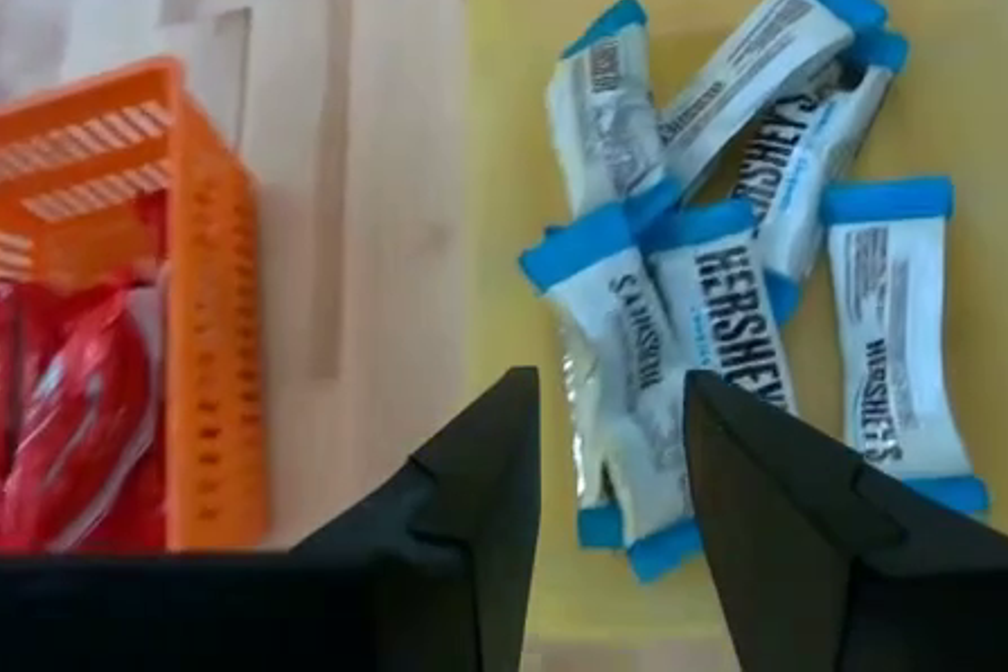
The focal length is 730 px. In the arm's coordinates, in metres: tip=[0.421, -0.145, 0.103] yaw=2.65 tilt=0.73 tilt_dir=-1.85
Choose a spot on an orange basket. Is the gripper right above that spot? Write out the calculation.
Orange basket: pixel (3, 190)
Where the gripper would land: (650, 462)
Error right in the image ≈ -0.216 m
Error up in the image ≈ 0.096 m
Image right, in the arm's axes = (cos(yaw), sin(yaw)) = (cos(2.65), sin(2.65)) = (-0.882, 0.472)
Image up, in the arm's axes = (-sin(yaw), cos(yaw)) = (-0.472, -0.882)
Move = error right * image right + error up * image up = -0.216 * (-0.882, 0.472) + 0.096 * (-0.472, -0.882) = (0.145, -0.187) m
New position = tip + move = (0.421, -0.145) + (0.145, -0.187) = (0.566, -0.332) m
Distance to move = sqrt(0.145^2 + (-0.187)^2) = 0.237 m
Lined up (within 0.02 m)? 0.237 >= 0.02, so no
